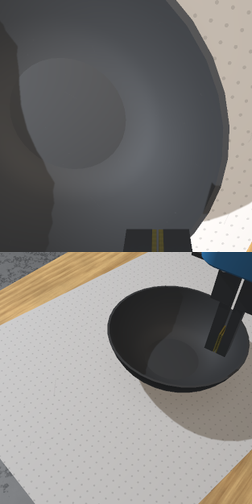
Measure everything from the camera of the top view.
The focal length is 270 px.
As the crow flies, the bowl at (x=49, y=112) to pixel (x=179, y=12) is 11.6cm.
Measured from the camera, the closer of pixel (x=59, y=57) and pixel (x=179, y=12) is pixel (x=179, y=12).
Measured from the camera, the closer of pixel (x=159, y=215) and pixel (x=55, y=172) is pixel (x=159, y=215).
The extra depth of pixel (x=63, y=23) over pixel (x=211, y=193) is 2.7cm.
